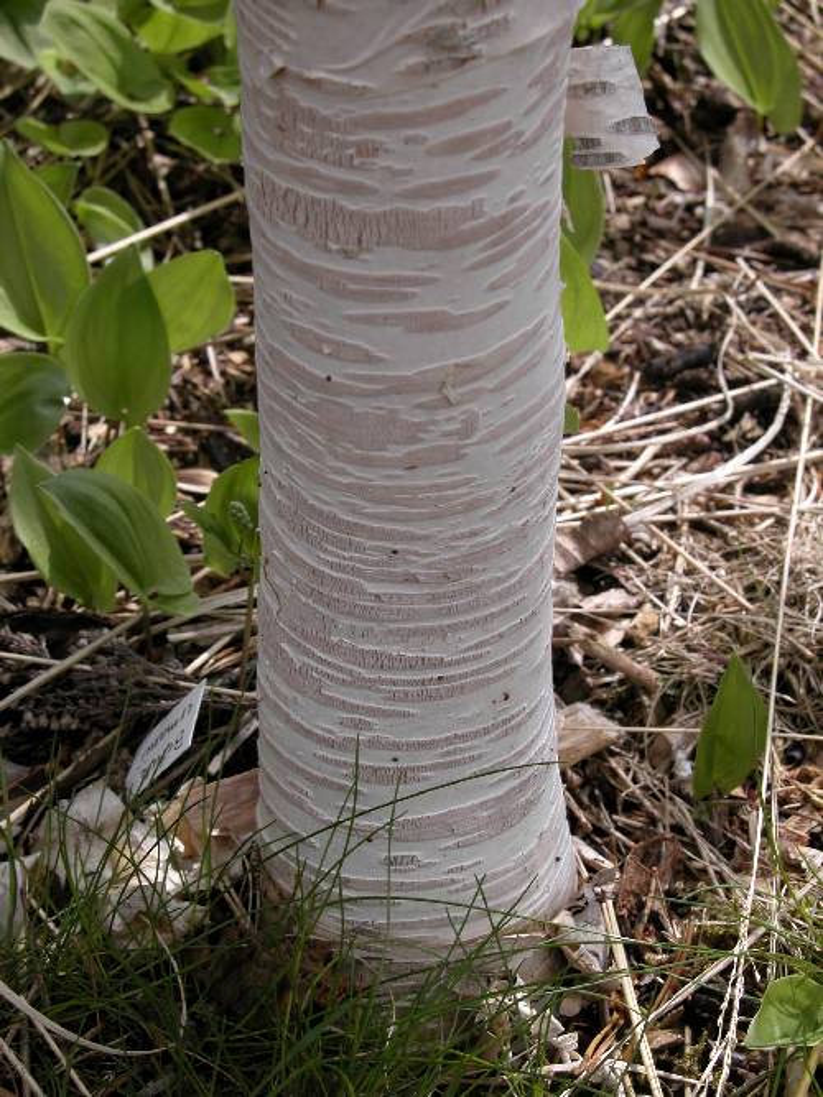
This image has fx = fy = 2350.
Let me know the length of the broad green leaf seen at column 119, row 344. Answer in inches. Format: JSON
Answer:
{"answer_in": 2.5}
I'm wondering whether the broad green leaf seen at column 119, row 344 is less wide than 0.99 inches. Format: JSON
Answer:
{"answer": false}
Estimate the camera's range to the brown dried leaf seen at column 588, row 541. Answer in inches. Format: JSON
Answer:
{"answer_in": 37.2}
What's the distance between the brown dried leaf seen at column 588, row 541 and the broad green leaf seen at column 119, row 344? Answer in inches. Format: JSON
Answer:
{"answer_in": 8.0}
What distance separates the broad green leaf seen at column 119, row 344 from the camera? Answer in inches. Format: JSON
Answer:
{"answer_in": 34.9}
